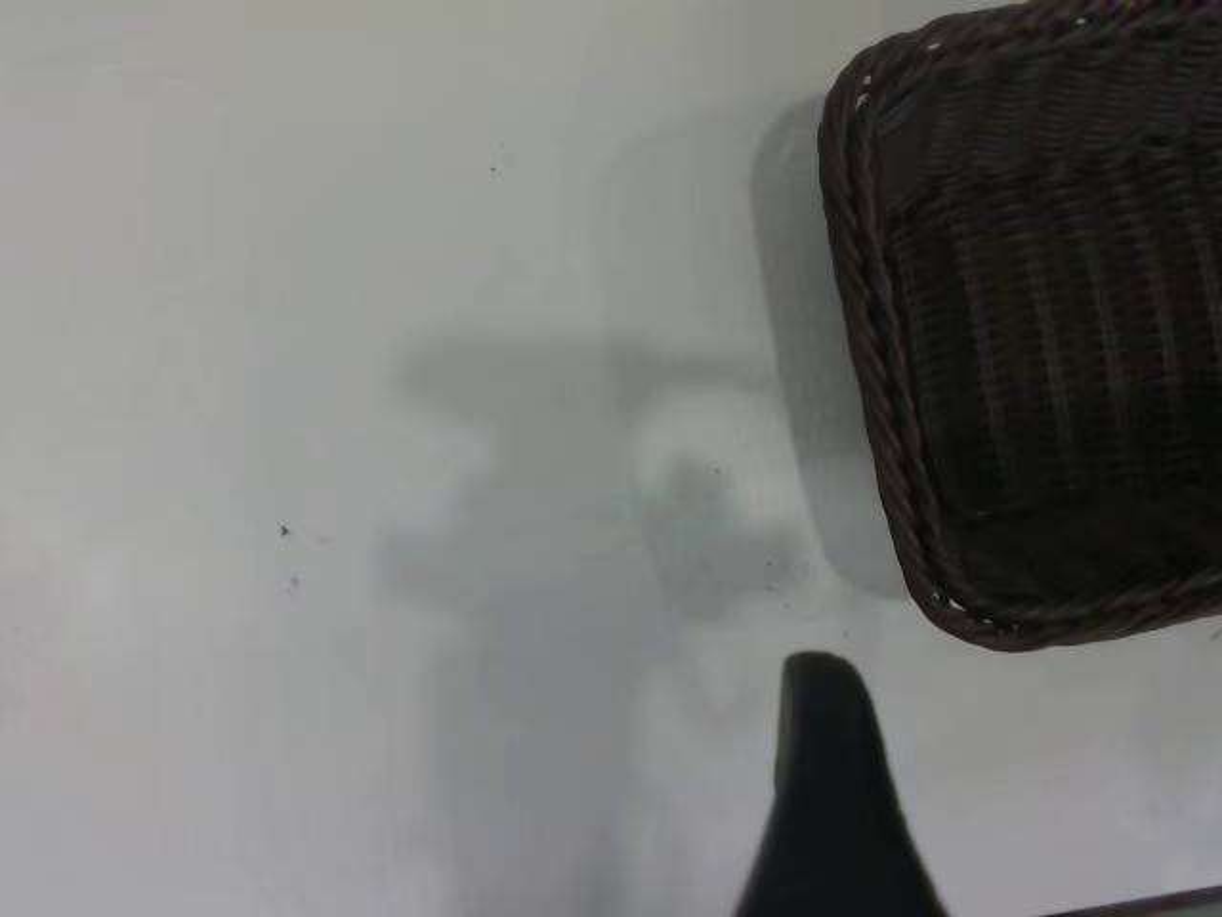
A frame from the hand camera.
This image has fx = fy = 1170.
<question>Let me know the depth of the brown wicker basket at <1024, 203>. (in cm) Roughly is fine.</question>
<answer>I'd estimate 45 cm.</answer>
